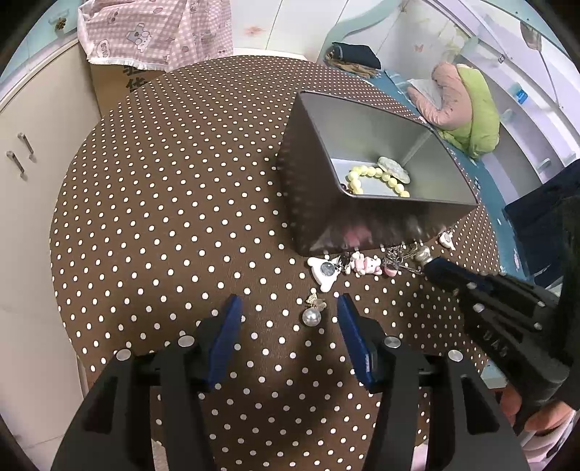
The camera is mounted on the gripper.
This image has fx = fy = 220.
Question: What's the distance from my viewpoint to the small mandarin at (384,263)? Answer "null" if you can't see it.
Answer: null

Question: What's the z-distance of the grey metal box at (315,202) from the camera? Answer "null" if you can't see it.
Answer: 4.7 inches.

